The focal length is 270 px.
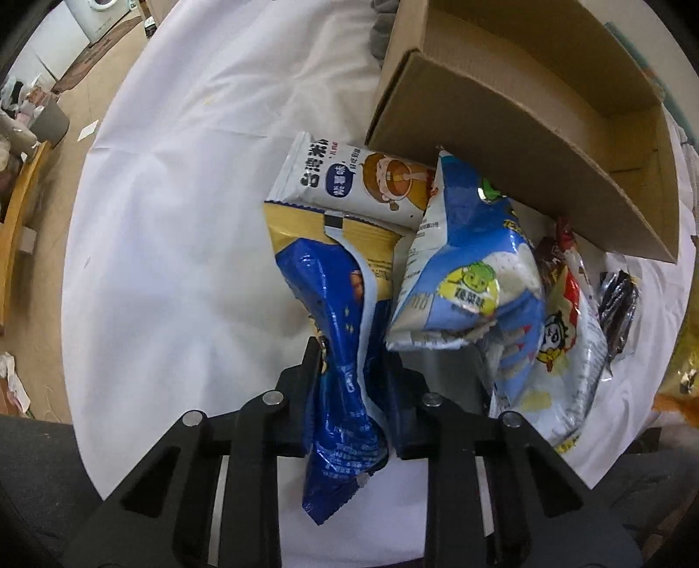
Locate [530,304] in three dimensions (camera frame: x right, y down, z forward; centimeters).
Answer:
(6.5, 0.9, 8.2)

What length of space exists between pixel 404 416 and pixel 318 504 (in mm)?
54

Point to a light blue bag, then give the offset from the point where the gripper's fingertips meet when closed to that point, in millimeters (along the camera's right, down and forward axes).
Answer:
(463, 271), offset (37, -38, -49)

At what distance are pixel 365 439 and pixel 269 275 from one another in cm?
9.0

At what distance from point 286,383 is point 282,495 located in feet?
0.295

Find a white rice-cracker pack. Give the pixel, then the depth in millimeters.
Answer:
(350,184), 126 millimeters

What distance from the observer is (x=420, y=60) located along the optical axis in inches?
2.44

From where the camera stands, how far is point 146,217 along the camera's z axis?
0.412 ft

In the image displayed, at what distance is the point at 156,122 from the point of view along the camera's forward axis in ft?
0.465

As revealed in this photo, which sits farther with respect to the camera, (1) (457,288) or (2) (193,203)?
(2) (193,203)

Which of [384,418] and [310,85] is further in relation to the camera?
[310,85]

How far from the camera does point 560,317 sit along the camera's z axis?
0.108 m

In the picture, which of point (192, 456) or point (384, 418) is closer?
point (192, 456)

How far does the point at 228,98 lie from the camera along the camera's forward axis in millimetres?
145

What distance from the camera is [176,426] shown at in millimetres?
59

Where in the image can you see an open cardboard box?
(524, 109)

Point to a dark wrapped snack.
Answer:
(616, 306)

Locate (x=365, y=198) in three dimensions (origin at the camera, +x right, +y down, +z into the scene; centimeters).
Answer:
(0.7, -4.0, 12.8)

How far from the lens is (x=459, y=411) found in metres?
0.070

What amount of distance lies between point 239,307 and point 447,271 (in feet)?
0.330

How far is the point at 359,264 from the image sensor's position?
0.314 feet
